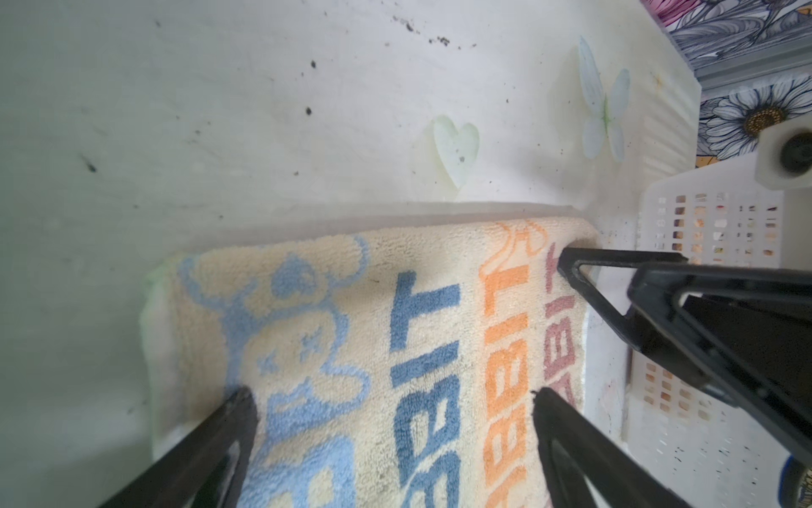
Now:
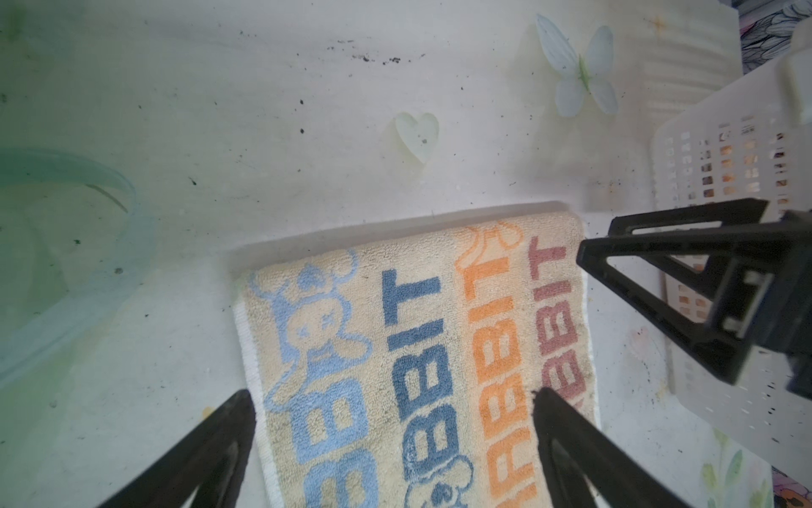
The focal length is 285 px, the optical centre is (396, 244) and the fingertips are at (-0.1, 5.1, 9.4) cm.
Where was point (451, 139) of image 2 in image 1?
[489, 162]
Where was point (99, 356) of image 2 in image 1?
out of view
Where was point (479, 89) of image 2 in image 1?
[522, 106]
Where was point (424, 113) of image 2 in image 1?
[466, 123]
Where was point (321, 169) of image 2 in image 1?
[331, 177]
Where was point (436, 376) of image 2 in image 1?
[444, 417]
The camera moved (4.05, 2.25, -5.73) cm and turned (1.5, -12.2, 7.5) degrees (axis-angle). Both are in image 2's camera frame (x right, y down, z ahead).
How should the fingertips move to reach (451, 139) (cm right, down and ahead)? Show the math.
Match in image 1: (489, 162)
Lens distortion: small
With the camera's turn undone = (489, 162) rotated by (-1.5, 12.2, -7.5) degrees = (548, 146)
Disparity in x = 548 - 451 = 97 px
Pixels from centre = 548 - 396 = 152 px
Depth = (focal length * move right - pixels from centre * move ahead) / disparity = (285 * 4.05 - 152 * (-5.73)) / 97 = (1154.25 - (-870.96)) / 97 = 2025.21 / 97 = 20.9 cm
Right of the camera ~ 4.0 cm
Down from the camera ~ -7.1 cm
Offset = (right, down, depth) - fingertips = (4.0, -7.1, 20.9) - (-0.1, 5.1, 9.4) = (4.1, -12.2, 11.5) cm
Between the fingers? no
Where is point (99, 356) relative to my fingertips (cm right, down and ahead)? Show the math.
Match in image 1: out of view, so can't triangulate
Estimated depth ~ 13.1 cm
Right of the camera ~ -13.7 cm
Down from the camera ~ 4.8 cm
Offset = (right, down, depth) - fingertips = (-13.7, 4.8, 13.1) - (-0.1, 5.1, 9.4) = (-13.6, -0.3, 3.7) cm
Between the fingers? no
